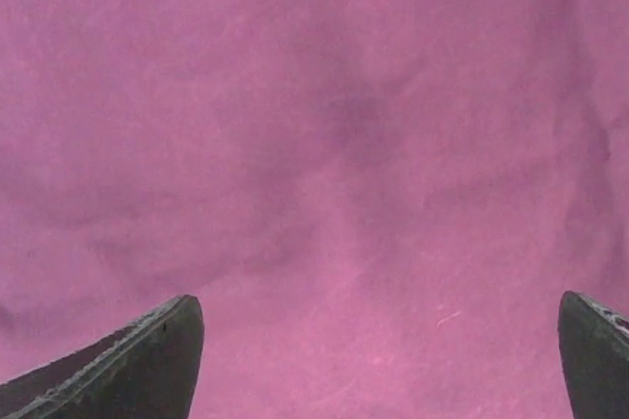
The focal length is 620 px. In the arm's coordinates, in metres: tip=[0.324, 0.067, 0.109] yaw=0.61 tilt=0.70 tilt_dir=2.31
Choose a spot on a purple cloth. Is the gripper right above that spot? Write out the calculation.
Purple cloth: pixel (369, 110)
Going straight down, the gripper lands at: (405, 232)
Gap right in the picture ≈ -0.013 m
Gap up in the picture ≈ 0.047 m
Picture right, in the arm's axes = (cos(yaw), sin(yaw)) = (cos(0.61), sin(0.61)) = (0.820, 0.573)
Picture up, in the arm's axes = (-sin(yaw), cos(yaw)) = (-0.573, 0.820)
Move = gap right * picture right + gap up * picture up = -0.013 * (0.820, 0.573) + 0.047 * (-0.573, 0.820) = (-0.038, 0.031) m
Target = tip + move = (0.324, 0.067) + (-0.038, 0.031) = (0.286, 0.098) m
Length of the move = sqrt((-0.038)^2 + 0.031^2) = 0.049 m
Lined up (within 0.02 m)? 0.049 >= 0.02, so no
